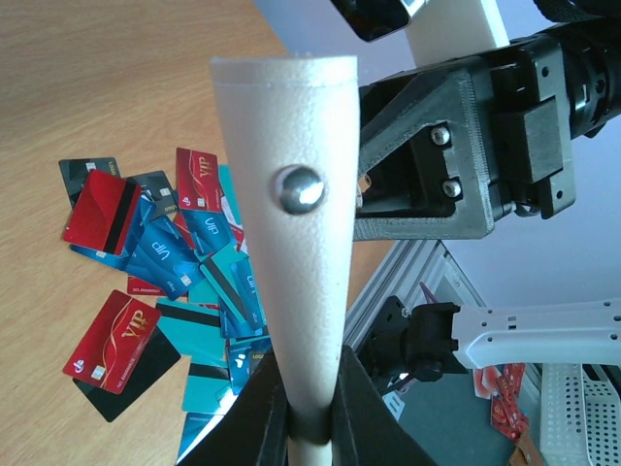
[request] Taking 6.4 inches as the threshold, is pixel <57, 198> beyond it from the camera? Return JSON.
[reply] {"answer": true}
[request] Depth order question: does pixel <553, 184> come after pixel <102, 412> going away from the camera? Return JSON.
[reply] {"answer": false}
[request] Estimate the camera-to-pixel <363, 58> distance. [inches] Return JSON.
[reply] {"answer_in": 25.7}
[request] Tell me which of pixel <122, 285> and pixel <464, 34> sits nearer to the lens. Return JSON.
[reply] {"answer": "pixel <464, 34>"}
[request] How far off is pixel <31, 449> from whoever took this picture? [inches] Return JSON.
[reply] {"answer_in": 11.9}
